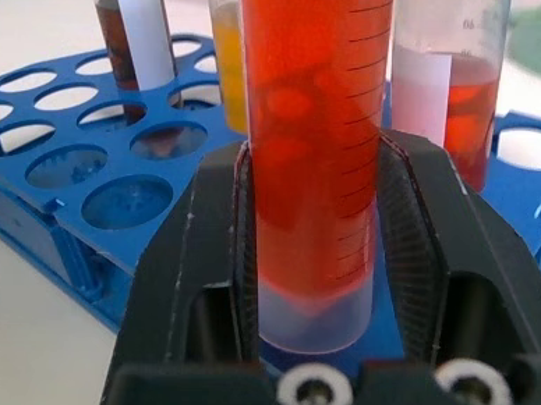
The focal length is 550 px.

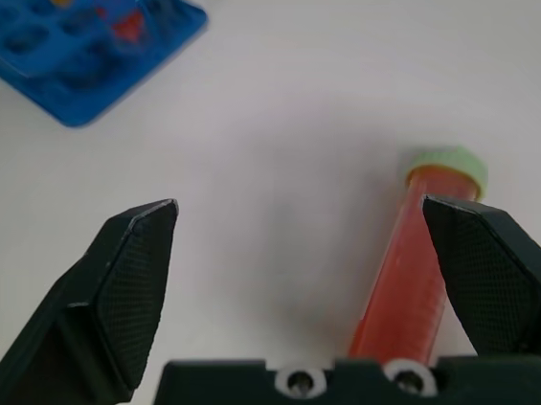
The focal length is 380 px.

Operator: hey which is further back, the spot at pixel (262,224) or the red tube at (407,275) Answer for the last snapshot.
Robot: The spot at pixel (262,224) sits farther back.
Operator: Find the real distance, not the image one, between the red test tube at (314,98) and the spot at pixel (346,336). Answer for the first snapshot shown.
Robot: That's roughly 5.7 cm.
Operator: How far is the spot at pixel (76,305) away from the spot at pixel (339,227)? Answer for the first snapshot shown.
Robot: Somewhere around 13.0 cm.
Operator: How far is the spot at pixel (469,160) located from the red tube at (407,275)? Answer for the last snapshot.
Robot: approx 6.4 cm
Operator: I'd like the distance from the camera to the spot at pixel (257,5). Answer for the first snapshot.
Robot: Somewhere near 8.6 cm.
